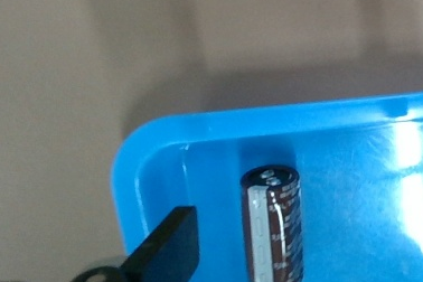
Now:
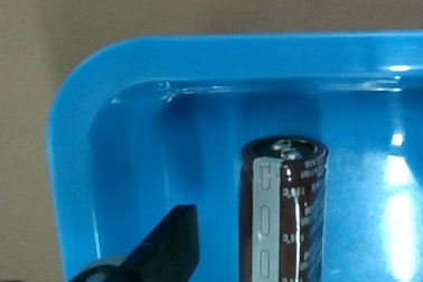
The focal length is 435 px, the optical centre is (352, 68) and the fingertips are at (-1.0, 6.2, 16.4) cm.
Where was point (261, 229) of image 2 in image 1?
[257, 233]
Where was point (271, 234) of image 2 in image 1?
[264, 235]
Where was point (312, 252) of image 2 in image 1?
[293, 244]
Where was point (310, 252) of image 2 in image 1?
[291, 244]
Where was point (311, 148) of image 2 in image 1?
[287, 175]
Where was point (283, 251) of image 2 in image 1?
[273, 245]
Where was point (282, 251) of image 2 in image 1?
[272, 245]
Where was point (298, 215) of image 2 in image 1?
[281, 221]
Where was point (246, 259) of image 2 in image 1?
[249, 252]
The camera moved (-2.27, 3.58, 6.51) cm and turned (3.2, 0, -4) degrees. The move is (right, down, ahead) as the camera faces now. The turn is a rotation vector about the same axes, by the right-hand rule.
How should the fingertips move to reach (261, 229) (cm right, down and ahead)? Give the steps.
In image 1: (257, 233)
Lens distortion: small
Without the rotation = (257, 233) rotated by (-3.2, 0, 4) degrees = (242, 254)
Parallax in y = 254 - 229 = 25 px
Pixels from centre = 254 - 68 = 186 px
Depth = (focal length * move down - pixels from centre * move ahead) / parallax = (435 * 3.58 - 186 * 6.51) / 25 = (1557.3 - 1210.86) / 25 = 346.44 / 25 = 13.9 cm
Right of the camera = (x - centre x) * depth / focal length = (261 - 352) * 13.9 / 435 = -2.9 cm
Down from the camera = (y - centre y) * depth / focal length = (229 - 68) * 13.9 / 435 = 5.1 cm
Offset = (right, down, depth) - fingertips = (-2.9, 5.1, 13.9) - (-1.0, 6.2, 16.4) = (-1.9, -1.1, -2.5) cm
Would closing now pinch that exact spot? maybe
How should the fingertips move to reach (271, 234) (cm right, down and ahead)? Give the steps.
In image 1: (264, 235)
Lens distortion: small
Without the rotation = (264, 235) rotated by (-3.2, 0, 4) degrees = (249, 257)
Parallax in y = 257 - 234 = 23 px
Pixels from centre = 257 - 68 = 189 px
Depth = (focal length * move down - pixels from centre * move ahead) / parallax = (435 * 3.58 - 189 * 6.51) / 23 = (1557.3 - 1230.39) / 23 = 326.91 / 23 = 14.2 cm
Right of the camera = (x - centre x) * depth / focal length = (271 - 352) * 14.2 / 435 = -2.6 cm
Down from the camera = (y - centre y) * depth / focal length = (234 - 68) * 14.2 / 435 = 5.4 cm
Offset = (right, down, depth) - fingertips = (-2.6, 5.4, 14.2) - (-1.0, 6.2, 16.4) = (-1.6, -0.8, -2.2) cm
Would closing now pinch that exact spot? yes
